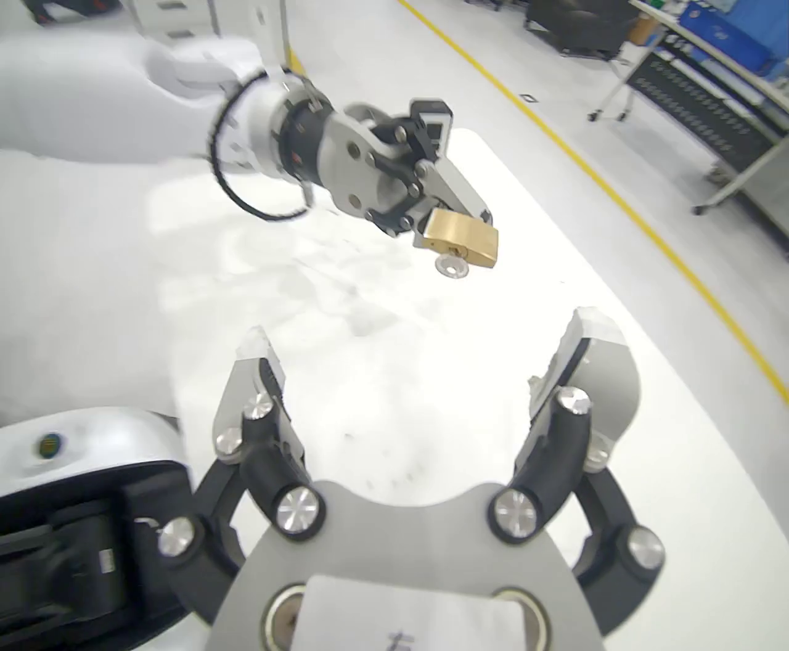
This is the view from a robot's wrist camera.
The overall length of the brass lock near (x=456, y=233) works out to 5 cm.
